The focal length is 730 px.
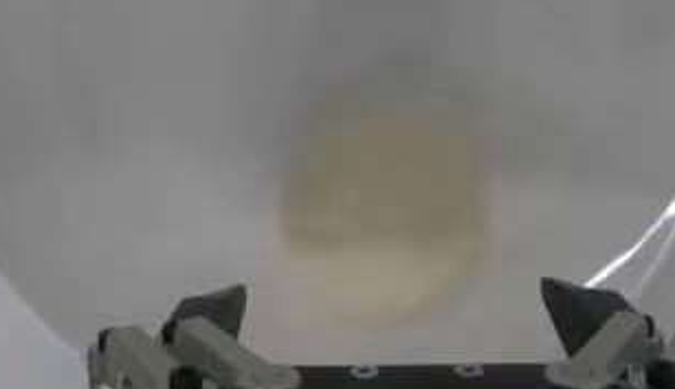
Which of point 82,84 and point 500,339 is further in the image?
point 500,339

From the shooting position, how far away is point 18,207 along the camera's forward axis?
259 millimetres

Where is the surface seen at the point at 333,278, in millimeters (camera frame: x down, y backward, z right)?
(33, -292, -1)

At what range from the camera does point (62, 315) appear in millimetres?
268

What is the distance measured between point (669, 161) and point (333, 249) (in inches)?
5.97

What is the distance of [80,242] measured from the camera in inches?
10.51

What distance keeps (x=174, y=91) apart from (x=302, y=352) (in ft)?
0.373

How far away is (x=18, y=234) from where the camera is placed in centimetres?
26.0

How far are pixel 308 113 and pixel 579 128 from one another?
0.115 metres

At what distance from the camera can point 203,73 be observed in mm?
268

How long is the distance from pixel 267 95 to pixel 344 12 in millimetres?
44

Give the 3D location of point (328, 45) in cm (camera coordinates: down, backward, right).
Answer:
(-5.8, -27.6, -0.3)

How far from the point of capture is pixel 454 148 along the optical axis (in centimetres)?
29.2

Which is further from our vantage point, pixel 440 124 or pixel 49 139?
pixel 440 124

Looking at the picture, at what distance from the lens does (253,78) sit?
10.73 inches

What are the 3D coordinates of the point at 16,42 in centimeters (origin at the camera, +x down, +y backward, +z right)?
(-5.2, -25.0, -11.0)

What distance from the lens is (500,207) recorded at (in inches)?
11.80

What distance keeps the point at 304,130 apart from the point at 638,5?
0.494 feet

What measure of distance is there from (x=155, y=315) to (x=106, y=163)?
60 millimetres

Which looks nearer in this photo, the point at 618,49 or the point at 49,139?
the point at 49,139

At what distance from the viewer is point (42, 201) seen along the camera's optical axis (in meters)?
0.261
